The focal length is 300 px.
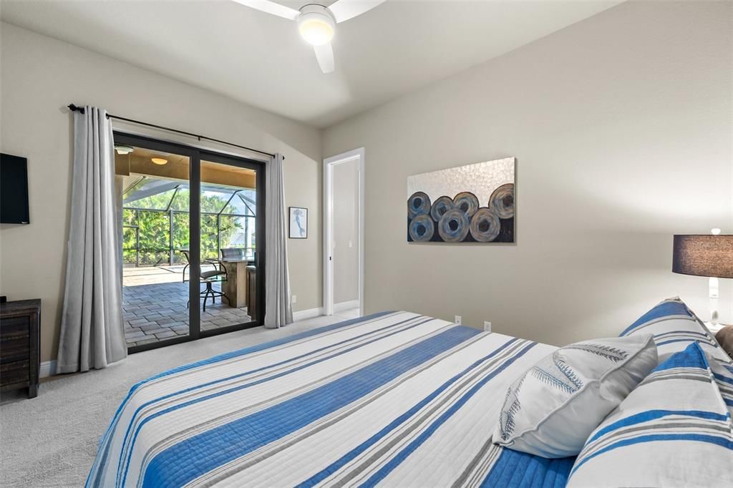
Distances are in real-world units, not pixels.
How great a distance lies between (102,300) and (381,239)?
2905 mm

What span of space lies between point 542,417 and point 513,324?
2128 millimetres

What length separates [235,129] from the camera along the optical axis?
12.2 feet

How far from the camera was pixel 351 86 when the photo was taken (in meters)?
3.33

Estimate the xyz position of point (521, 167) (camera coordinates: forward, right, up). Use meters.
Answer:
(2.65, 1.39, 0.68)

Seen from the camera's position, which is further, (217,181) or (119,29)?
(217,181)

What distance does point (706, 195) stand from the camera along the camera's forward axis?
1.90m

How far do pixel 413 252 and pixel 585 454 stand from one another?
2.89 m

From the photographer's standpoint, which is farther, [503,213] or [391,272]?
[391,272]

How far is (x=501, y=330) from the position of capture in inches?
109

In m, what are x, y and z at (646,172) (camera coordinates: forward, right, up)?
(2.10, 1.98, 0.51)

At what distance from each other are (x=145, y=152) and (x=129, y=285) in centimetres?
145

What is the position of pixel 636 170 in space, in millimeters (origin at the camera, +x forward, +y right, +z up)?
(2133, 1946, 530)

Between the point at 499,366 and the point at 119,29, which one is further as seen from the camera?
the point at 119,29

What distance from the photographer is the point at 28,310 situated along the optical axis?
2168 millimetres

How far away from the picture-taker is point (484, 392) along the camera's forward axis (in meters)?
1.13

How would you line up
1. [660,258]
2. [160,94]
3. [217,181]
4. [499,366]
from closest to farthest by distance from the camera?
[499,366] < [660,258] < [160,94] < [217,181]

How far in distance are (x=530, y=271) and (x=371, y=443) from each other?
2.31 meters

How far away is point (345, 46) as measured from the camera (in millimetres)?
2625

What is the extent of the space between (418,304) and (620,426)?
285 cm

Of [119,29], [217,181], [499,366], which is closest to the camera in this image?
[499,366]

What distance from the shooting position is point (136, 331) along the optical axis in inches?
129

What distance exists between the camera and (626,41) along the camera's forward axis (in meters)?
2.14
